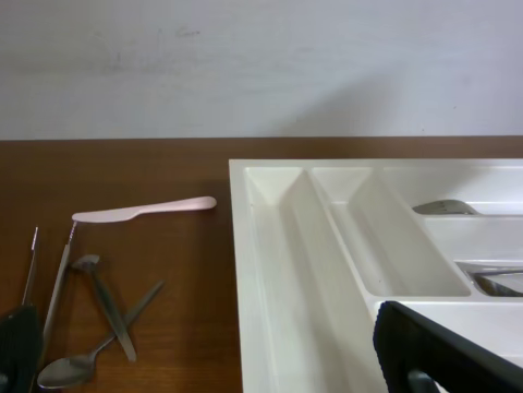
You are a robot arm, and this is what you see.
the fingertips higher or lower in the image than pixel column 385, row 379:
higher
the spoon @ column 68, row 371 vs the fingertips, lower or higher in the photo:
lower
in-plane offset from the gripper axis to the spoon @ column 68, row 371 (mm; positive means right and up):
[-105, -157]
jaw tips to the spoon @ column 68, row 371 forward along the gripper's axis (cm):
10.5
